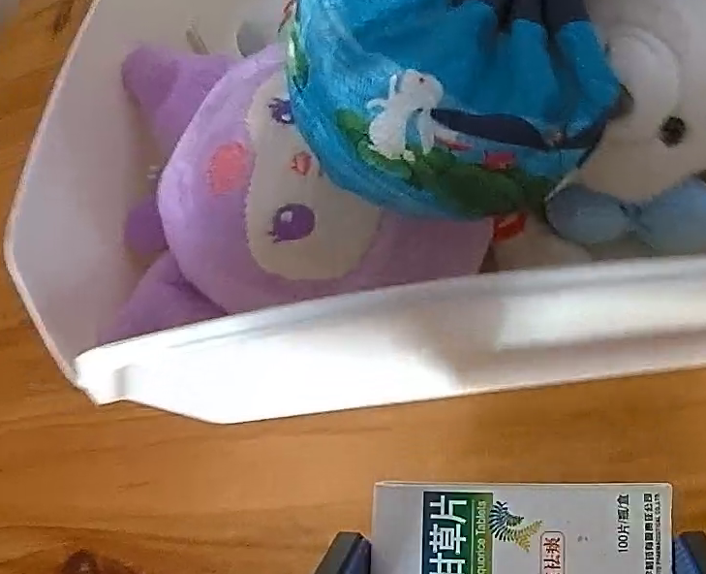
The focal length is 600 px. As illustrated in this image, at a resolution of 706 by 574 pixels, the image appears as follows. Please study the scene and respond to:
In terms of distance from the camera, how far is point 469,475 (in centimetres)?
17.6

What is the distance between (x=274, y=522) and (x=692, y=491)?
0.137 meters

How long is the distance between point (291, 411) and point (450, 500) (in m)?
0.092

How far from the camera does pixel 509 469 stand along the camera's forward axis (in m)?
0.175

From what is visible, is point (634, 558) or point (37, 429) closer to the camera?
point (634, 558)

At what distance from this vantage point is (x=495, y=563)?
0.101 m

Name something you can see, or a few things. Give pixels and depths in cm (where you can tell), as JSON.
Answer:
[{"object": "purple plush", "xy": [263, 210]}, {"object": "blue drawstring pouch", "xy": [445, 63]}, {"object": "white bin", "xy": [514, 335]}, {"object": "white bear", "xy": [667, 110]}, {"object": "wooden table", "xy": [224, 500], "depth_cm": 18.8}]

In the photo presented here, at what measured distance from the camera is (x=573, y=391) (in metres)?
0.182

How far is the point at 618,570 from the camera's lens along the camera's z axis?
0.094 meters

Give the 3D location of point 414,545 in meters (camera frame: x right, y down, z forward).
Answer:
(0.010, 0.049, 0.107)

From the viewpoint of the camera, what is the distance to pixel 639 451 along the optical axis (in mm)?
169

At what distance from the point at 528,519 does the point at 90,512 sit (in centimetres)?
16.7

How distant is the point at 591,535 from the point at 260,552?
0.384 ft

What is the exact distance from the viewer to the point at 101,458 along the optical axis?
8.04 inches

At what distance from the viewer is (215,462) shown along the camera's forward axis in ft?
0.638

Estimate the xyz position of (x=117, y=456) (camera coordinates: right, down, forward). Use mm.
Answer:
(-90, 57, 203)

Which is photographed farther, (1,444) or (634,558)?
(1,444)
